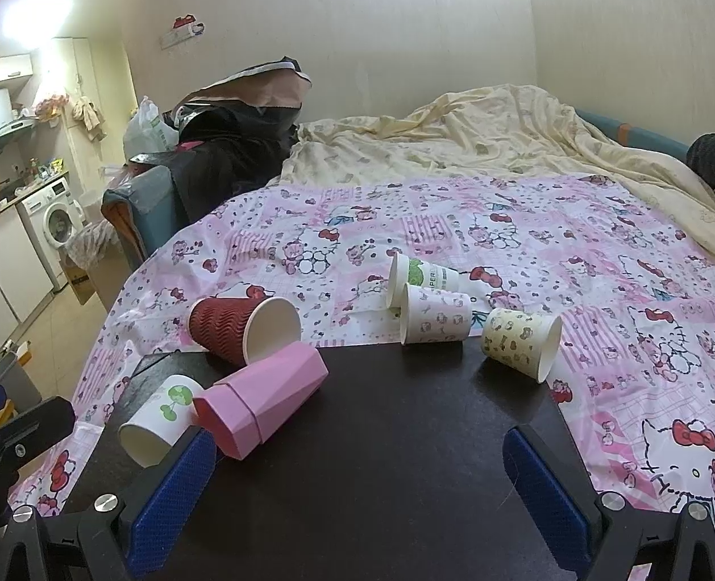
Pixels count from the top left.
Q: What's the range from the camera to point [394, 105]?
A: About 151.5 centimetres from the camera.
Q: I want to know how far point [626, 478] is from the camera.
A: Around 19.6 centimetres.
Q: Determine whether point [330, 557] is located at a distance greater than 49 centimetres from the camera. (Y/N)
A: N
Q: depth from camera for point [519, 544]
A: Maybe 18.3 centimetres.
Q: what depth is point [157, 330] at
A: It's roughly 44.0 centimetres from the lens.
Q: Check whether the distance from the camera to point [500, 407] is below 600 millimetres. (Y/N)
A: Y
